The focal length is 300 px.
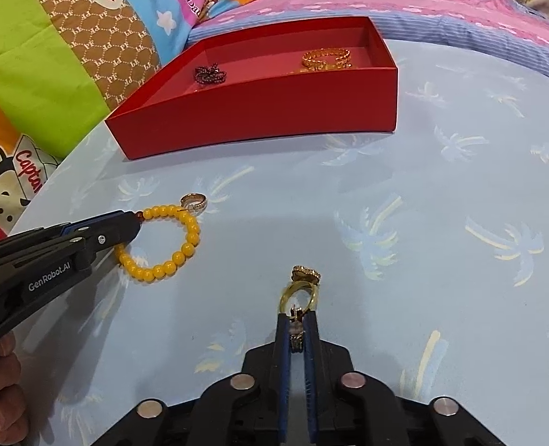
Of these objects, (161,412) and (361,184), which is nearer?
(161,412)

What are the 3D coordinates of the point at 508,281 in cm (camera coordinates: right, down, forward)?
(11.4, 2.6, 11.1)

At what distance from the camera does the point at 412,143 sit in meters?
0.189

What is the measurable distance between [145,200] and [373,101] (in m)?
0.179

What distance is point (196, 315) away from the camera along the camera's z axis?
141mm

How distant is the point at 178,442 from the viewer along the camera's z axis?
0.194ft

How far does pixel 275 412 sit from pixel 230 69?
404 mm

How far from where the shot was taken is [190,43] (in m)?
0.536

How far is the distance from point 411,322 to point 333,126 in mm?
146

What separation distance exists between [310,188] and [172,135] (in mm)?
131

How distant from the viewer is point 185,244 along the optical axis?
165mm

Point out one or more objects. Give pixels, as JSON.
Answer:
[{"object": "gold ring", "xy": [299, 297]}]

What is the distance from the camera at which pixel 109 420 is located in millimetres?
109

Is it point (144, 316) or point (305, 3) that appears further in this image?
point (305, 3)

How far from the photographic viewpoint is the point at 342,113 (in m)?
0.196

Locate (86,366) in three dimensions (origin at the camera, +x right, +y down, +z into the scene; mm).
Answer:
(-110, 78, 131)

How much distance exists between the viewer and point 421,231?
0.142 meters

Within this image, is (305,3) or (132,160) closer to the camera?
(132,160)
